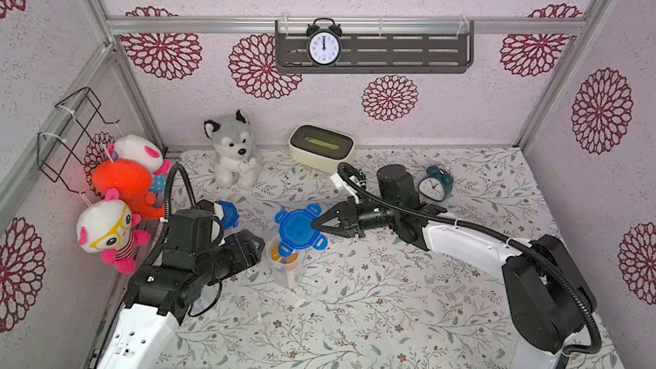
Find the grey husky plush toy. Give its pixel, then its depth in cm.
(234, 142), 100.7 cm
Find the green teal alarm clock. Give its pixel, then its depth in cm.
(435, 185), 107.5 cm
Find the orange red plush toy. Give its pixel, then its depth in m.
(129, 178), 0.907 m
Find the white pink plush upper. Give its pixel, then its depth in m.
(127, 146), 0.957 m
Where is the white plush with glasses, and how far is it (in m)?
(107, 226), 0.812 m
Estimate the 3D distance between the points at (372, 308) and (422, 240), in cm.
30.6
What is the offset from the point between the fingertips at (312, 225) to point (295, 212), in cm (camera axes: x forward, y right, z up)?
0.9, -3.5, 2.6
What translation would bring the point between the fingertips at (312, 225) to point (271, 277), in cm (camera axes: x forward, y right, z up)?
14.2, -10.7, -14.5
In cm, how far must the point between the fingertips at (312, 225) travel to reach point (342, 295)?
23.2
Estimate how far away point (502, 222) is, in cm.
106.4
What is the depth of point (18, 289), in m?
0.702
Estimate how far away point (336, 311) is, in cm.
90.0
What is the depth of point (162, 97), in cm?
112.6
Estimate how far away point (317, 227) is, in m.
0.792
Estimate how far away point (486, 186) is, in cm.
114.9
